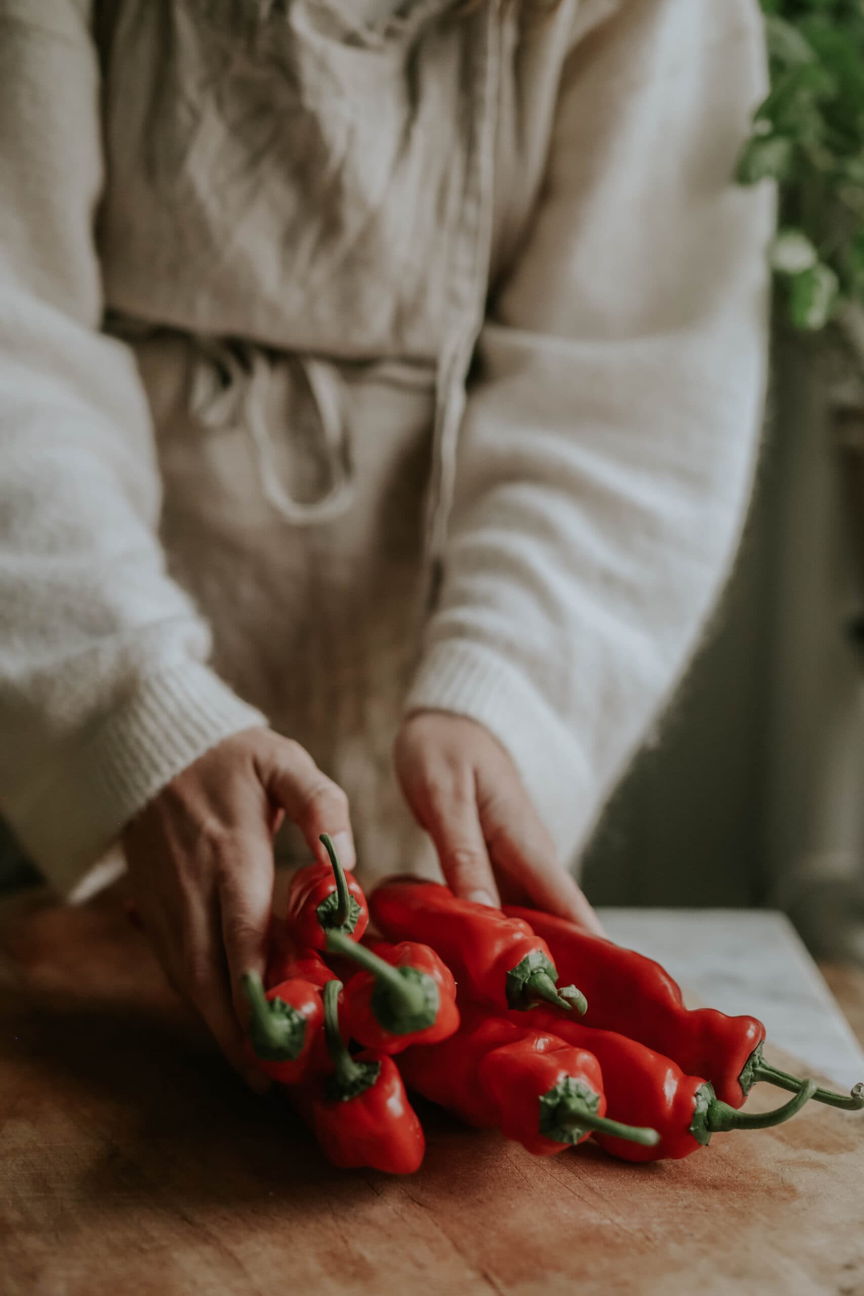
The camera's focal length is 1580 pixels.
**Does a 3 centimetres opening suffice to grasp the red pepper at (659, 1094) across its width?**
no

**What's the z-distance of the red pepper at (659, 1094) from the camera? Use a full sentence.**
In this image, the depth of the red pepper at (659, 1094) is roughly 67.3 centimetres.

